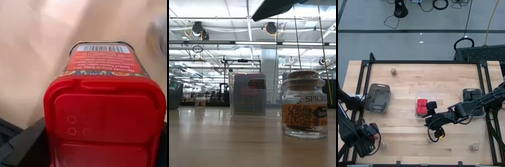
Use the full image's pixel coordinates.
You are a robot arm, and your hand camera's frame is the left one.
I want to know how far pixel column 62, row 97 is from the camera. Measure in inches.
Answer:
~3.0 inches
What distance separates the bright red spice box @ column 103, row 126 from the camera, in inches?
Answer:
~3.2 inches
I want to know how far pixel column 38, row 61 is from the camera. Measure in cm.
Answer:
~20.8 centimeters
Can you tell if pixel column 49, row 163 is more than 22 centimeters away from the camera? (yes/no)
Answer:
No
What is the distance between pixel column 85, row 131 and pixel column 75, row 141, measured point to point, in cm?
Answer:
~0.6 centimeters
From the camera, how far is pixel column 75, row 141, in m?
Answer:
~0.083 meters
